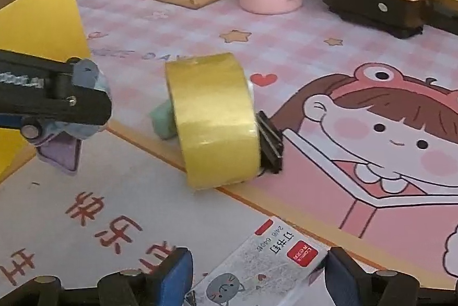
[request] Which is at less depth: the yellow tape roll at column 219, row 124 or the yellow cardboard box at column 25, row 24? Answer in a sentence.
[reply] Measured from the camera, the closer of the yellow tape roll at column 219, row 124 and the yellow cardboard box at column 25, row 24 is the yellow tape roll.
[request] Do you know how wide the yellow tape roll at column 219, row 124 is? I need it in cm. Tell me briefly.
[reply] The yellow tape roll at column 219, row 124 measures 4cm across.
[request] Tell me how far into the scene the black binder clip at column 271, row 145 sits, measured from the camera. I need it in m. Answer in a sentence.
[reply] The camera sees the black binder clip at column 271, row 145 at a depth of 0.27m.
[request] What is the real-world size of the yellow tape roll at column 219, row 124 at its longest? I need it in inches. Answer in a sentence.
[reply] In real life, the yellow tape roll at column 219, row 124 is about 3in long.
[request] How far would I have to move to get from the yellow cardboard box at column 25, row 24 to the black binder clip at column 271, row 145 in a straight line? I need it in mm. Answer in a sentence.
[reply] Measured point to point, the yellow cardboard box at column 25, row 24 and the black binder clip at column 271, row 145 are 234mm apart.
